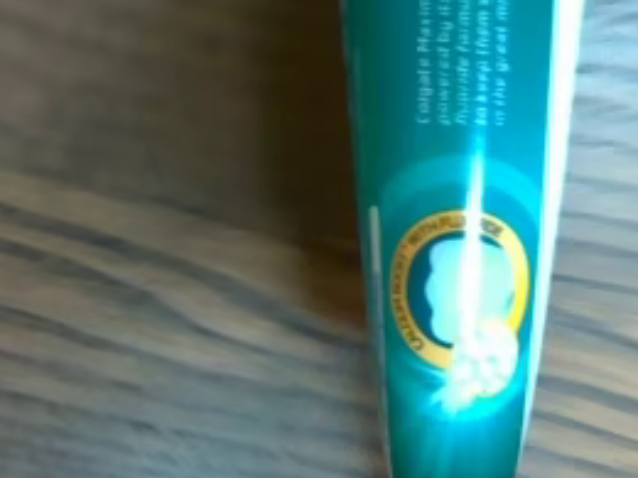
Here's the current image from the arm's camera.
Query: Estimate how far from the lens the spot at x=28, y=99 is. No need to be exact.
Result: 12 centimeters
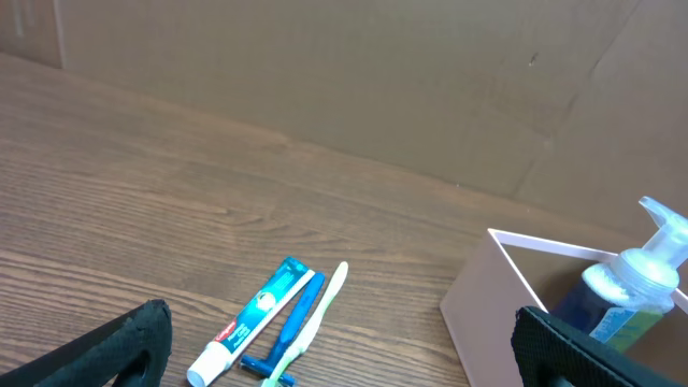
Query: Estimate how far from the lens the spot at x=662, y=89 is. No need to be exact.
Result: 55 centimeters
